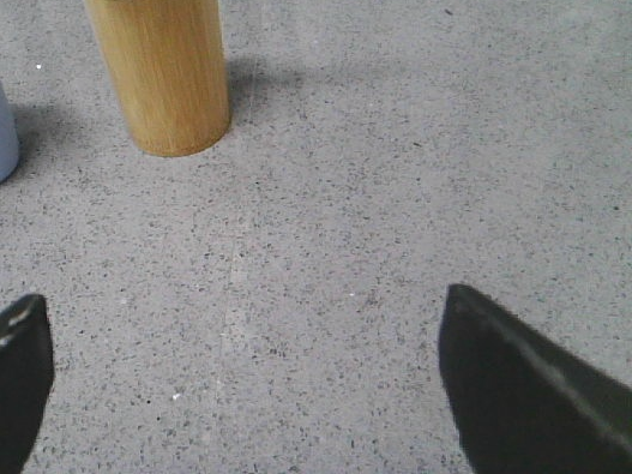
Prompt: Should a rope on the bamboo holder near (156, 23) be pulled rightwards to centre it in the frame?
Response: yes

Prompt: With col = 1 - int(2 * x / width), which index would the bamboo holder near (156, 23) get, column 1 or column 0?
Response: column 1

